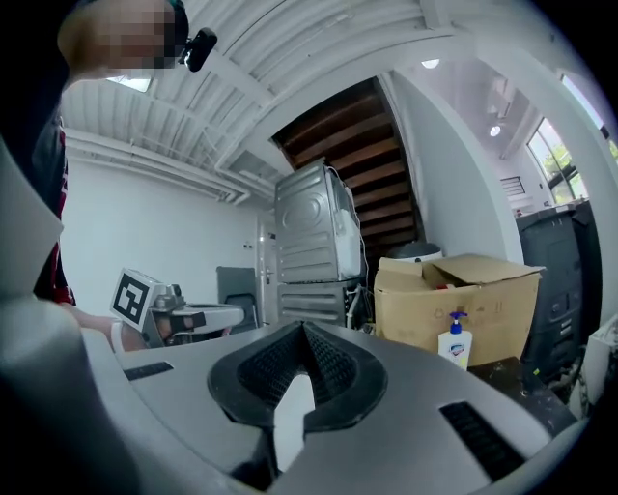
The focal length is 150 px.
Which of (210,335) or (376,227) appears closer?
(210,335)

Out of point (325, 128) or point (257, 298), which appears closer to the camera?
point (325, 128)

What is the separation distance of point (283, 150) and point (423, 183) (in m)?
1.657

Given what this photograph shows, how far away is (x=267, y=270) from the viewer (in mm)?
2515

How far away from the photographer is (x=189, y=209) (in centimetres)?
168.7

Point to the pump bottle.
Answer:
(455,341)

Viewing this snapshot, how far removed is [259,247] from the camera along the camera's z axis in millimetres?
2543

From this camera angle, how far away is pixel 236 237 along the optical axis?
223.9 centimetres

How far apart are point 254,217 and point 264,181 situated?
899mm

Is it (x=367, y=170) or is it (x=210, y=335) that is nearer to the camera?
(x=210, y=335)

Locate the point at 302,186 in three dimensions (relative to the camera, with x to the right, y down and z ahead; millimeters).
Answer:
(-47, -432, 983)

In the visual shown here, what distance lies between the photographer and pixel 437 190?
98.8cm

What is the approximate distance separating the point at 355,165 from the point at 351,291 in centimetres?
140.8

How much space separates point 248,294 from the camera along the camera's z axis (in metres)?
2.046

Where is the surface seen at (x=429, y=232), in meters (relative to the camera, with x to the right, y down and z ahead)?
(1.612, -0.200, 1.638)

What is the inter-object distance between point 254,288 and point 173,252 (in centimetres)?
125.0

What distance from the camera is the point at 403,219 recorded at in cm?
186.0

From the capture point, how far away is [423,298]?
328 mm
